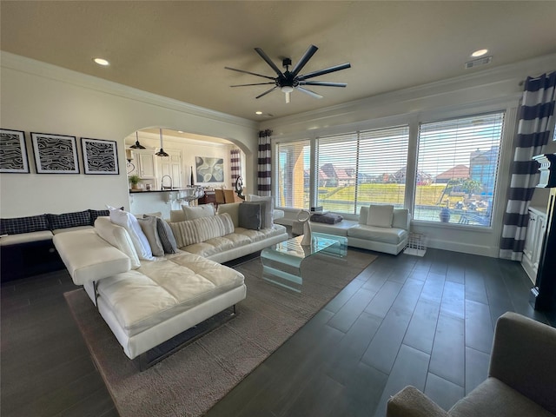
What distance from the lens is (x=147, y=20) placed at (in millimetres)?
2258

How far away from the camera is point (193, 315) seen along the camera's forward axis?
1768 millimetres

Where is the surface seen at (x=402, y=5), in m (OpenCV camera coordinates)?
(1.15, -1.87, 2.06)

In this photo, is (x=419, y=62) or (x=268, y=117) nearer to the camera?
(x=419, y=62)

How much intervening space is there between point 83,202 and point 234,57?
130 inches

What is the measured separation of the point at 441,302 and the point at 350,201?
2976mm

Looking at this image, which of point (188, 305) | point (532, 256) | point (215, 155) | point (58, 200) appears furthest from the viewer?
point (215, 155)

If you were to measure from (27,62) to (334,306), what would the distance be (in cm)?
495

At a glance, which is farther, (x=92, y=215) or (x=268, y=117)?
(x=268, y=117)

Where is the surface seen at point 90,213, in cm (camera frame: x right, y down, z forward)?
(-306, 8, 364)

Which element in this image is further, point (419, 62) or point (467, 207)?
point (467, 207)

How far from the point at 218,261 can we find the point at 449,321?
263cm

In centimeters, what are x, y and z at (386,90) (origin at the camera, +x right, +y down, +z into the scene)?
(202, -219, 416)

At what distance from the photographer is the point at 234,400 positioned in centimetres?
135

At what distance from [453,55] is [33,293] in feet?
19.5

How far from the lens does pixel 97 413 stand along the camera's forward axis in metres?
1.29

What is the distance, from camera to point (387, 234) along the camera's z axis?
3738 millimetres

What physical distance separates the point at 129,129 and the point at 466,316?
5.41 metres

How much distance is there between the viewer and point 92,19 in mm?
2240

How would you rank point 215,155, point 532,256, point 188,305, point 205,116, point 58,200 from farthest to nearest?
point 215,155 → point 205,116 → point 58,200 → point 532,256 → point 188,305

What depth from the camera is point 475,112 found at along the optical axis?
3578 millimetres

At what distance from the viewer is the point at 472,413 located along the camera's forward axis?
0.82m

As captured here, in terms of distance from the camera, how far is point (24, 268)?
2916mm
